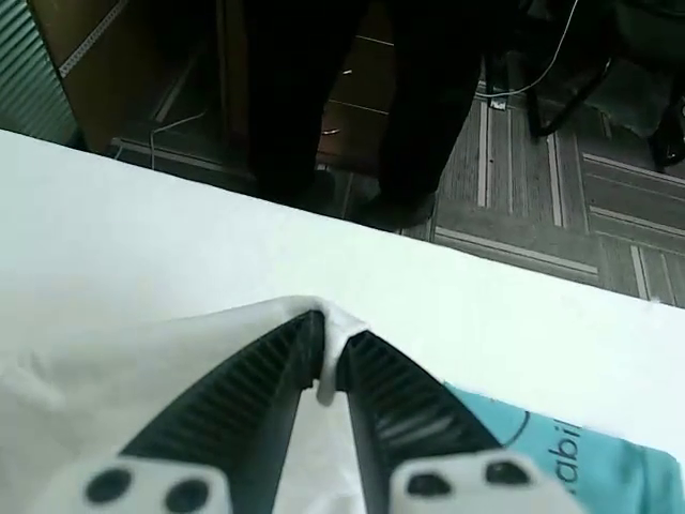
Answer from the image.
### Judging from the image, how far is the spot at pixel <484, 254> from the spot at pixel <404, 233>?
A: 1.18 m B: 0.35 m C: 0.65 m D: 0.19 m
D: 0.19 m

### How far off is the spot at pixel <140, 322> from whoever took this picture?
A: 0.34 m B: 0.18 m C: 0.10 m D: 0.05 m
A: 0.34 m

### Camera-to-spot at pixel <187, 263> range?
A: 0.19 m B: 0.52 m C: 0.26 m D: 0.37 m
D: 0.37 m

